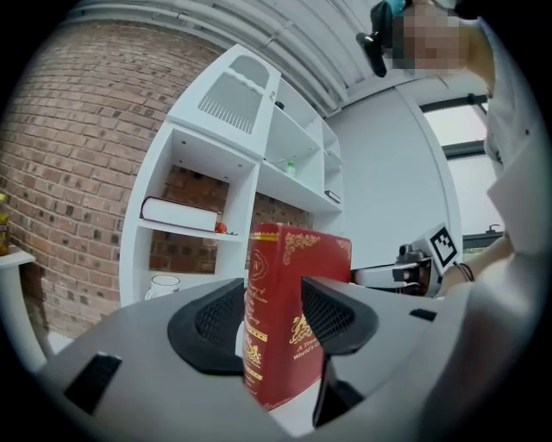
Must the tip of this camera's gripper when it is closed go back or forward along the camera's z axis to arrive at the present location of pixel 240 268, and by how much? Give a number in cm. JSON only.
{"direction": "forward", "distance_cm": 22.6}

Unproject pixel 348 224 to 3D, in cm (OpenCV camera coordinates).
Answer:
(67.7, 7.9, 109.0)

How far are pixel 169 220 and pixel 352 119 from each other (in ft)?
6.195

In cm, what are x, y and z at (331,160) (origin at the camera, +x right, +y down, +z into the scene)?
(39.5, -37.7, 80.5)

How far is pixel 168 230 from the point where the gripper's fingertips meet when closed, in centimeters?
26.5

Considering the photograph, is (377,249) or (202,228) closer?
(202,228)

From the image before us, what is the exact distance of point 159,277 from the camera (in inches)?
10.76

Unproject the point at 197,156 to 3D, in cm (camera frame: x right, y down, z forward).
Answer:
(-24.8, -19.1, 36.7)

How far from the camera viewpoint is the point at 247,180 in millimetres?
417

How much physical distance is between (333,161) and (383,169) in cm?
55.4

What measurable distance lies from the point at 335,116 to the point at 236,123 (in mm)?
1741

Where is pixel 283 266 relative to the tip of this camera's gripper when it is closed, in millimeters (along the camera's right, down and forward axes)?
(1, -3, 12)

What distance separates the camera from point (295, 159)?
33.20 inches

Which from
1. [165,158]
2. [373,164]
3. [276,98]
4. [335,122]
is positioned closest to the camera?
[165,158]

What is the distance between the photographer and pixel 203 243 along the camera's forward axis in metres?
0.546

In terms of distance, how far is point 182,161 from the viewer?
390 millimetres

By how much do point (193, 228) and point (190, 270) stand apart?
1.185ft

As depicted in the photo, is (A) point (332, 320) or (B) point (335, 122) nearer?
(A) point (332, 320)

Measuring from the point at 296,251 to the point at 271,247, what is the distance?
0.089ft

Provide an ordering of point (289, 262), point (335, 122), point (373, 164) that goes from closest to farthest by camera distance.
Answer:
point (289, 262)
point (373, 164)
point (335, 122)

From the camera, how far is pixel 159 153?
222 millimetres

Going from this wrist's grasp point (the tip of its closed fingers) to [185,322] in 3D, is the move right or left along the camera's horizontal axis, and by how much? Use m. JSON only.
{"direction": "left", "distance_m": 0.051}

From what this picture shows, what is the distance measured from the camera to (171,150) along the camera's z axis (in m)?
0.313

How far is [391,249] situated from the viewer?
2.513ft

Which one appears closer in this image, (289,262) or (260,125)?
(289,262)

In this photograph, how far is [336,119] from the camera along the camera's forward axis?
136.9 centimetres

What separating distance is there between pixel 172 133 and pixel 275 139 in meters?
0.565
